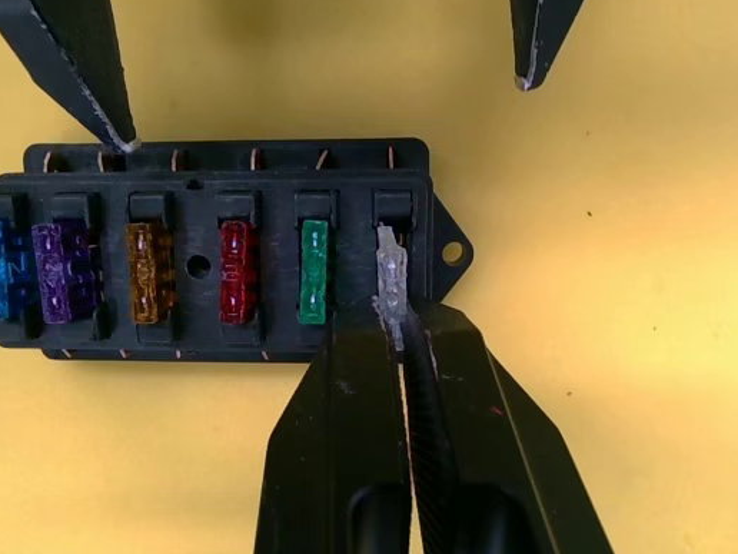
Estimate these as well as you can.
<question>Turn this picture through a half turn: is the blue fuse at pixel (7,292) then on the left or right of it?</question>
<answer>Right.</answer>
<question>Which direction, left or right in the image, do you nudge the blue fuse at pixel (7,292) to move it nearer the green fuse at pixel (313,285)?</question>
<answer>Right.</answer>
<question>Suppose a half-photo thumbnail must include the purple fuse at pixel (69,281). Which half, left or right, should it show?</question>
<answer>Left.</answer>
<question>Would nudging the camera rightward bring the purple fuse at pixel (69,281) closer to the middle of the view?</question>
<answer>No.</answer>
